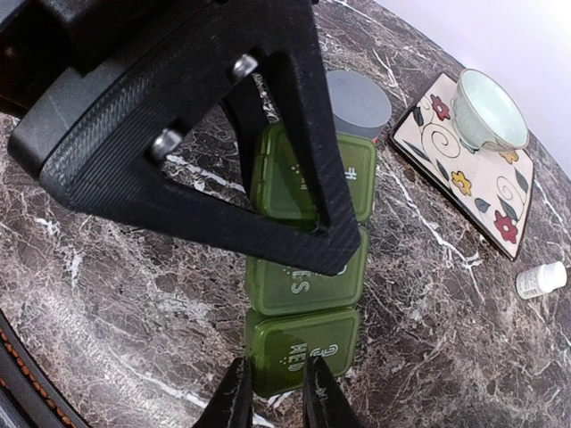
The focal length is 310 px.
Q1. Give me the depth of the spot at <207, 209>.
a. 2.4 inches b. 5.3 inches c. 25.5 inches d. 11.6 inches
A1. a.

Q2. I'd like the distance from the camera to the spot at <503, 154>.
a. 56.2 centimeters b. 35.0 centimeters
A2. b.

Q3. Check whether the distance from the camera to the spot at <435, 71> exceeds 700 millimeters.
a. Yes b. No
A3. b.

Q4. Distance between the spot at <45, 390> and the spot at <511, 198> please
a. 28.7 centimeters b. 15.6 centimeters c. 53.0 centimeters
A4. c.

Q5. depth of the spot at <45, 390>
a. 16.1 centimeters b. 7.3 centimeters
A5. a.

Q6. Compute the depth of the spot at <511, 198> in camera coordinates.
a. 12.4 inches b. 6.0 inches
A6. a.

